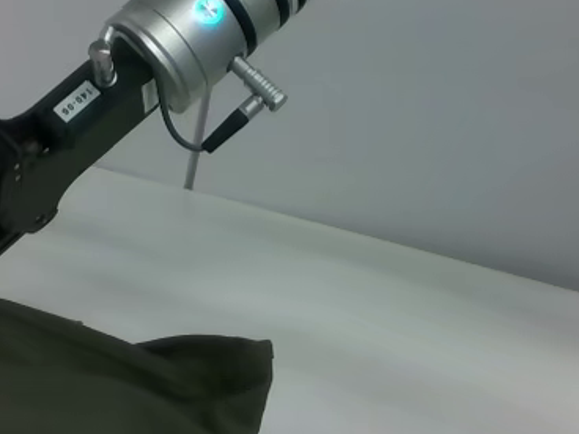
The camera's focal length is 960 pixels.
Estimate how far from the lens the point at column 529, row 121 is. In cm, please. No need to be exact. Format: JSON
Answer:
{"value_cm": 77}
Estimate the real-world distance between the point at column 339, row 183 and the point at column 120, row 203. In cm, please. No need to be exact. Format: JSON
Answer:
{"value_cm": 19}
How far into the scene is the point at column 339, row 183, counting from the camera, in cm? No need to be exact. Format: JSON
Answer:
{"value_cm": 82}
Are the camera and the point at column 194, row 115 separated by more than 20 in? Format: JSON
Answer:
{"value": true}
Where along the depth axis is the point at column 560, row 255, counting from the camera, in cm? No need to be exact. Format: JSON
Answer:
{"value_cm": 80}
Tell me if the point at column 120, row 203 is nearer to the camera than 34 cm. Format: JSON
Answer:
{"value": false}
